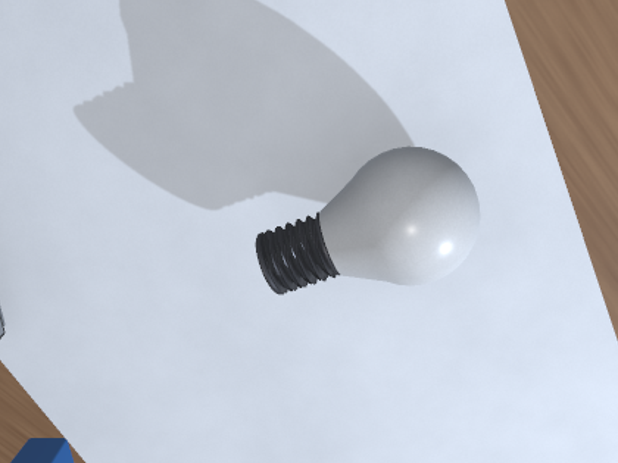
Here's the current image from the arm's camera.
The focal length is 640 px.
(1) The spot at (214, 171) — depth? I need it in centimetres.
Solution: 26.4 cm
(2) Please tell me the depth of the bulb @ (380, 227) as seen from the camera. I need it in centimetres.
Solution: 21.5 cm
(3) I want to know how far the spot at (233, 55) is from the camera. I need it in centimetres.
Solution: 24.7 cm
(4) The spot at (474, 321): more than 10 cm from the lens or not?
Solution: yep
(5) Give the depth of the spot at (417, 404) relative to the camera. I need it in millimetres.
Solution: 298 mm
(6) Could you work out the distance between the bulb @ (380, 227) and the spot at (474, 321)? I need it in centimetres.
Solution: 9.0 cm
